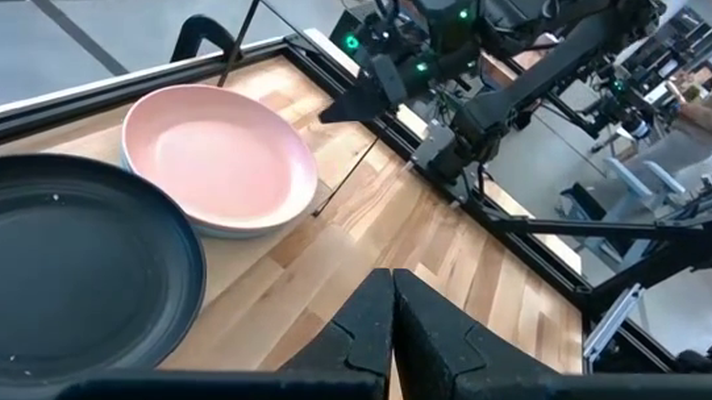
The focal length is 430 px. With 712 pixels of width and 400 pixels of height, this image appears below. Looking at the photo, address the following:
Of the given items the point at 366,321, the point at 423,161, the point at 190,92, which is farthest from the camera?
the point at 423,161

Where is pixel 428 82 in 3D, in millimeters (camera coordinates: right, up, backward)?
(84, 136, -498)

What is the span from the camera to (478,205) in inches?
30.56

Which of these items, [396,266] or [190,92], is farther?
[396,266]

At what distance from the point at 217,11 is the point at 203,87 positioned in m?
2.336

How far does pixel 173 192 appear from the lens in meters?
0.414

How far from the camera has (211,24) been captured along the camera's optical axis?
0.643 m

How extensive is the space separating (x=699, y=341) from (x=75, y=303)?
381.6 cm

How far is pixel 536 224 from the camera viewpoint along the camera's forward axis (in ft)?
2.437

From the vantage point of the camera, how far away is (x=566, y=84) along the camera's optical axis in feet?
2.132

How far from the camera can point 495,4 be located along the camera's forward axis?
498 millimetres

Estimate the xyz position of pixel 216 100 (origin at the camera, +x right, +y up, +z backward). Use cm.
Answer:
(-15.9, 11.3, -48.9)

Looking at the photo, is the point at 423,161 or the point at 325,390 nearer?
the point at 325,390

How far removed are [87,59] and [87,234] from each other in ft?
5.761

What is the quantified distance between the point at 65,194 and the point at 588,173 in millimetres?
2236

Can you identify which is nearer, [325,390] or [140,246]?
[325,390]

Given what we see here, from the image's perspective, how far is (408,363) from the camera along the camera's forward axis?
0.272 ft

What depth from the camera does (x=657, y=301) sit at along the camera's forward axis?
298.4cm

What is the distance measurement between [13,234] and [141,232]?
0.276 feet

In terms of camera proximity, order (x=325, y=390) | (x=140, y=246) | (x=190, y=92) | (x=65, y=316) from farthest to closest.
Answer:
(x=190, y=92), (x=140, y=246), (x=65, y=316), (x=325, y=390)

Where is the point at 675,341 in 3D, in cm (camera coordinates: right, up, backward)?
(210.0, -93.0, -273.6)

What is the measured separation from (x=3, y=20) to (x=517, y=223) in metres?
1.994

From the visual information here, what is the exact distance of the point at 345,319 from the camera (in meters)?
0.074
